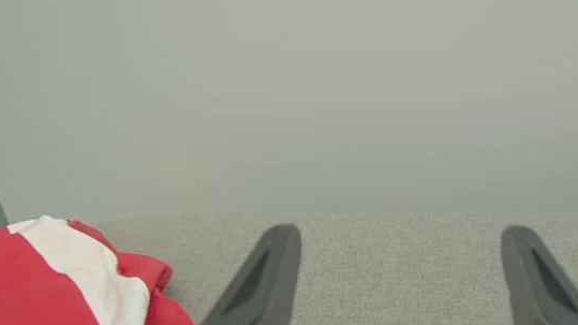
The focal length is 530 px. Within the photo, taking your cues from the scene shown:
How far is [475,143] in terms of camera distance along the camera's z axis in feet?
2.29

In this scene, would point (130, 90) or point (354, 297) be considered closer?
point (354, 297)

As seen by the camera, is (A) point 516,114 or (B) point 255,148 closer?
(A) point 516,114

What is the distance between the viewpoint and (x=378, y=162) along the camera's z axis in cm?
74.8

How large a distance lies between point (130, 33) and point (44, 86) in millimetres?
162

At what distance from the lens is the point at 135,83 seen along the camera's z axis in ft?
2.63

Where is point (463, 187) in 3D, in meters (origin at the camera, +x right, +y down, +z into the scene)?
(0.251, 0.035, 0.727)

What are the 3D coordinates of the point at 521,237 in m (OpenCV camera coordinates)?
(0.043, 0.014, 0.092)

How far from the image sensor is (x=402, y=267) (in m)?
0.36

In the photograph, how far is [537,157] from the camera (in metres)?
0.68

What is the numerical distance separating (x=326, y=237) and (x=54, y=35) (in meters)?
0.56

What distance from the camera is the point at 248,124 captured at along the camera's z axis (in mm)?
781

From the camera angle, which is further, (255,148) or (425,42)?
(255,148)

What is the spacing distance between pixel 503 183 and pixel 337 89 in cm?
27.1

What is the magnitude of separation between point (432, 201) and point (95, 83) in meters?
0.51

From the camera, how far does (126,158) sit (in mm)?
854

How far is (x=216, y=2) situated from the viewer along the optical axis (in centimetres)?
72.9

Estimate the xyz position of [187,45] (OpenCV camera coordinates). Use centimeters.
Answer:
(-13.0, -15.4, 76.2)

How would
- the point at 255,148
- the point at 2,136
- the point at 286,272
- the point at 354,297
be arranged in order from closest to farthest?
1. the point at 286,272
2. the point at 354,297
3. the point at 255,148
4. the point at 2,136

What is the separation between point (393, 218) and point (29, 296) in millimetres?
258

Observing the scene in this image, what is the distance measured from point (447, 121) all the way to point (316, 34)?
0.21 metres

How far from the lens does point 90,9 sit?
0.78 metres

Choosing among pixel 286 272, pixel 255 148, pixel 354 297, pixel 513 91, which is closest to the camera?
pixel 286 272
